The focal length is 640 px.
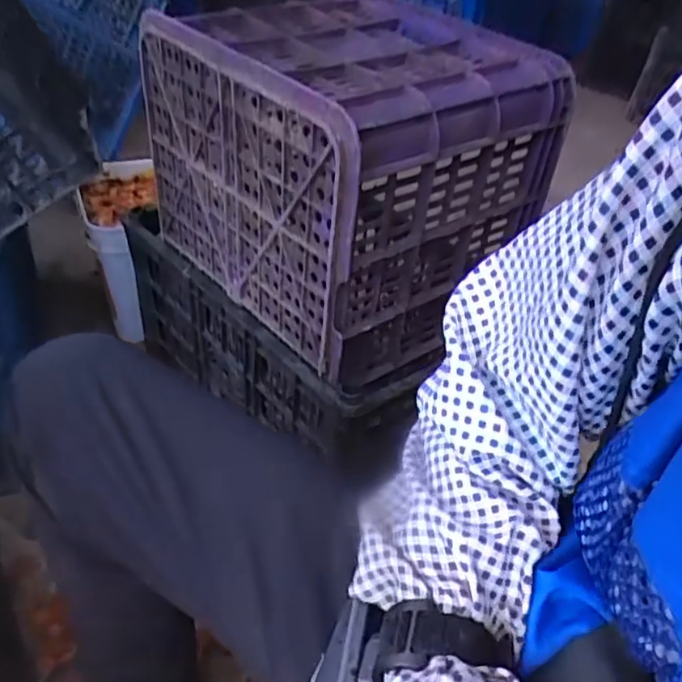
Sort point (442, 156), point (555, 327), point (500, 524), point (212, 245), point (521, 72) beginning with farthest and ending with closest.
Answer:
point (212, 245) → point (521, 72) → point (442, 156) → point (500, 524) → point (555, 327)

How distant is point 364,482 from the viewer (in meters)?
0.45

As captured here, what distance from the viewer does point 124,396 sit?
420mm

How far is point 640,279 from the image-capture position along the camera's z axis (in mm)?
255

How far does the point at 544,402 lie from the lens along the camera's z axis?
30.5 centimetres

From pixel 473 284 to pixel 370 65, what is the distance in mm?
347

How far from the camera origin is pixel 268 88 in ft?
1.85

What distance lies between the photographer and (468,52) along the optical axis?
70.5 cm

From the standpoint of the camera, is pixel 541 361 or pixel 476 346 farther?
pixel 476 346

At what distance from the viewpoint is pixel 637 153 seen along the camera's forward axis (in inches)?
9.69

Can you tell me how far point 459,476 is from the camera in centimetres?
33.9

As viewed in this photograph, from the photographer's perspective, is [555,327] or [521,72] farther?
[521,72]

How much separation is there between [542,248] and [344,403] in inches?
13.41

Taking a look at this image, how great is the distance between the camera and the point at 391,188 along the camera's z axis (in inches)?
22.95

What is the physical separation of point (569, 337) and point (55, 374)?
0.33m

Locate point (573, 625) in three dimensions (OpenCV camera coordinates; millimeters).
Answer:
(110, 135, 295)

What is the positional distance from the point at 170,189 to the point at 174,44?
0.613 feet

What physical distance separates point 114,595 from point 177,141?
49.0 centimetres

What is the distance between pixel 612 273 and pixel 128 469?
11.92 inches

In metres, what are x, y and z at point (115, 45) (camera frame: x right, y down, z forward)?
(-0.424, -0.553, 1.244)

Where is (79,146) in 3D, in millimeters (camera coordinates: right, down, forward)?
(-296, -219, 743)

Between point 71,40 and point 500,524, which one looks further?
point 71,40

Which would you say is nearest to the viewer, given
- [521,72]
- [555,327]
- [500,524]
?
[555,327]
